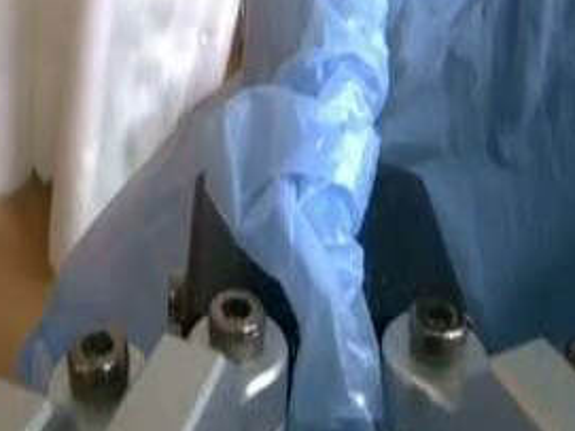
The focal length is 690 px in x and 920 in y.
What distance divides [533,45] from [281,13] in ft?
0.399

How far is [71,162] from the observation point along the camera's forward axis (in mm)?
479

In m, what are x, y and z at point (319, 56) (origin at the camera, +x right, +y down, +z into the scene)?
(0.004, -0.016, 0.089)

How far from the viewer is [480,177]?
0.746 feet

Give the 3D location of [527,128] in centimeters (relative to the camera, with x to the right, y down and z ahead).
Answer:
(7.4, -2.1, 21.6)

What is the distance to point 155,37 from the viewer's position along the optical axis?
0.470 meters

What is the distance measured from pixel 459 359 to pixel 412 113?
0.124 meters

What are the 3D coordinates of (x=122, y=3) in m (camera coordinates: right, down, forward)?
(-0.105, -0.101, 0.422)

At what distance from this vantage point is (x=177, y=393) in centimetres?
7.6

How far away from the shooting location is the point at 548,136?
0.710 ft

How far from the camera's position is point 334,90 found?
0.091m

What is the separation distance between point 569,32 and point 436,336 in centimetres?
13.1

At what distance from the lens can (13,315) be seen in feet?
1.596

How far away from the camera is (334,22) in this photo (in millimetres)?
90

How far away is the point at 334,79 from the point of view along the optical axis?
0.297ft
